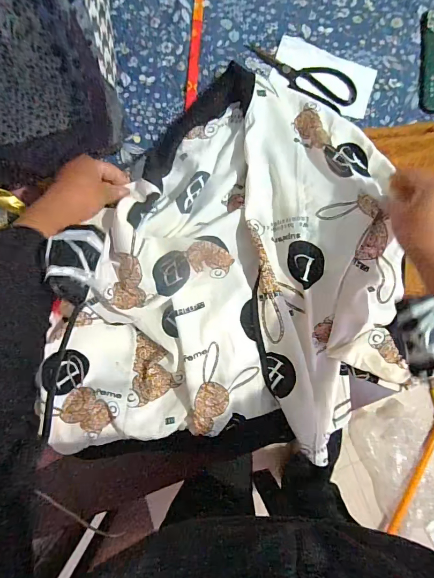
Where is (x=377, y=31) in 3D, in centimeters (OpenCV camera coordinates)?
(24.7, -39.5, 55.6)

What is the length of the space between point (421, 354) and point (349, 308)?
0.508ft

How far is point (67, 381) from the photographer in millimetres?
455

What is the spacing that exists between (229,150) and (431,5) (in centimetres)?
40.4

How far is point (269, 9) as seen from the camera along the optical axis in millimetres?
556

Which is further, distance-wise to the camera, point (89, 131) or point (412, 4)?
point (412, 4)

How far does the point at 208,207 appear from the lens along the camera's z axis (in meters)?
0.498

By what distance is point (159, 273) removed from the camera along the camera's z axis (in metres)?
0.454

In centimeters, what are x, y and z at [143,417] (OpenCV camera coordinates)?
(-9.2, 16.2, 46.3)

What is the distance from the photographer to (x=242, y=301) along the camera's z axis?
0.469 meters

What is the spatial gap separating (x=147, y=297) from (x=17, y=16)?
277 mm

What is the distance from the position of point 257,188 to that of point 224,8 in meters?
0.291

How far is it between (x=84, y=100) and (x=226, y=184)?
20.1 centimetres

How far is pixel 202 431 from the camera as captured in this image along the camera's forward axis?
1.499 feet

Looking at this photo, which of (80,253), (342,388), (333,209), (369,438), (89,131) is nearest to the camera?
(80,253)

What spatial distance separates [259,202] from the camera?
48.4cm

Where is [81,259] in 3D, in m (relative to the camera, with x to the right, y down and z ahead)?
(-0.115, -0.025, 0.321)

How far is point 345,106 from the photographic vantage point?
545 millimetres

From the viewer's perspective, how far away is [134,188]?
46.7cm

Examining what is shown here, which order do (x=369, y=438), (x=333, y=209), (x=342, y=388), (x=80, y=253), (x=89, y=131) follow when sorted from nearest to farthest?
(x=80, y=253), (x=89, y=131), (x=333, y=209), (x=342, y=388), (x=369, y=438)

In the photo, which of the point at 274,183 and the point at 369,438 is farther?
the point at 369,438

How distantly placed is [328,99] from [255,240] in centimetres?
26.2

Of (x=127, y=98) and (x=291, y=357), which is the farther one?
(x=127, y=98)
